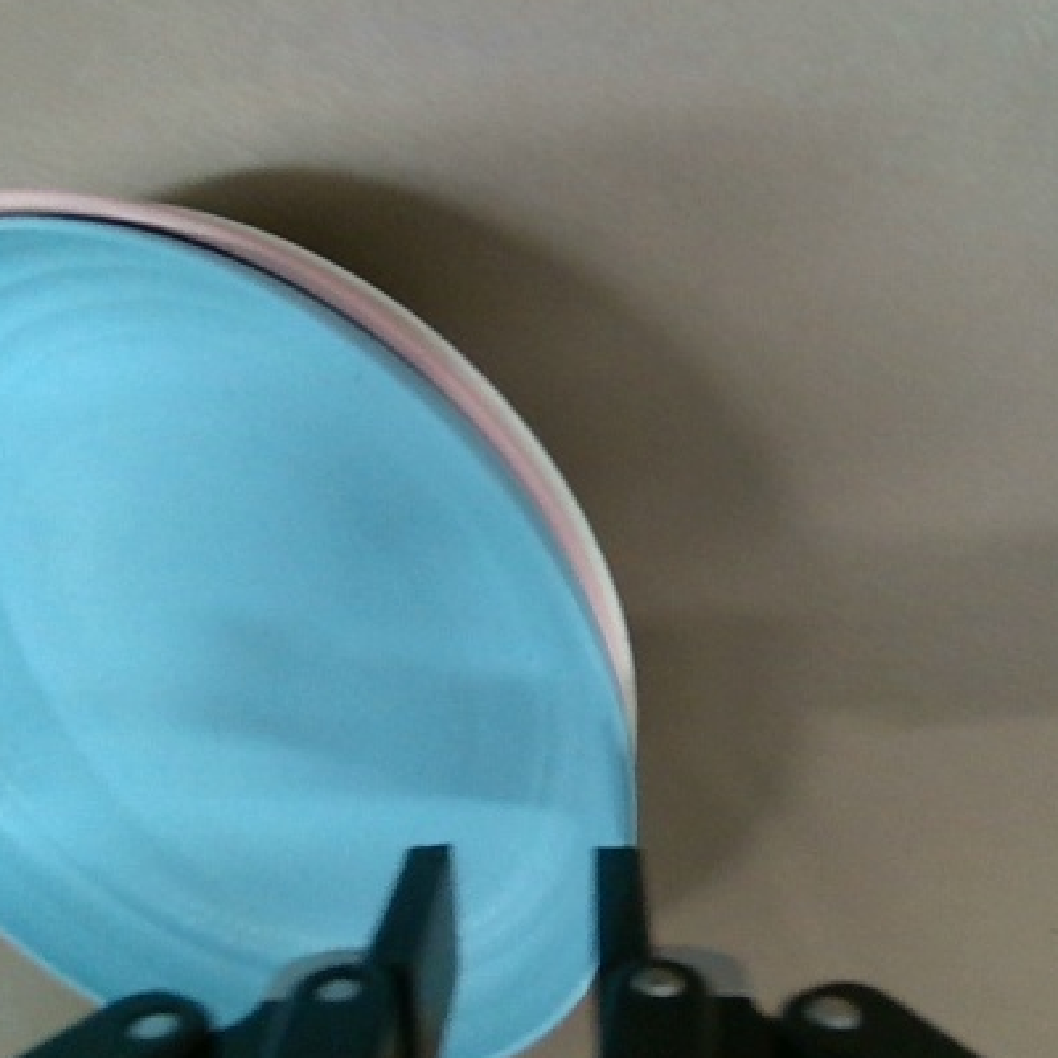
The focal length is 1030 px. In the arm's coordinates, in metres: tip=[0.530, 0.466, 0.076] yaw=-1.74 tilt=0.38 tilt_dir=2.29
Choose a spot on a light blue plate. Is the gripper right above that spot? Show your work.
Light blue plate: pixel (181, 620)
Spot straight below the gripper: (589, 737)
Error right in the picture ≈ -0.094 m
Error up in the picture ≈ 0.010 m
Picture right, in the arm's axes = (cos(yaw), sin(yaw)) = (cos(-1.74), sin(-1.74)) = (-0.168, -0.986)
Picture up, in the arm's axes = (-sin(yaw), cos(yaw)) = (0.986, -0.168)
Move = error right × picture right + error up × picture up = -0.094 × (-0.168, -0.986) + 0.010 × (0.986, -0.168) = (0.026, 0.091) m
Goal = tip + move = (0.530, 0.466) + (0.026, 0.091) = (0.556, 0.557) m
Length of the move = √(0.026² + 0.091²) = 0.095 m
Lined up (within 0.02 m)? 0.095 ≥ 0.02, so no
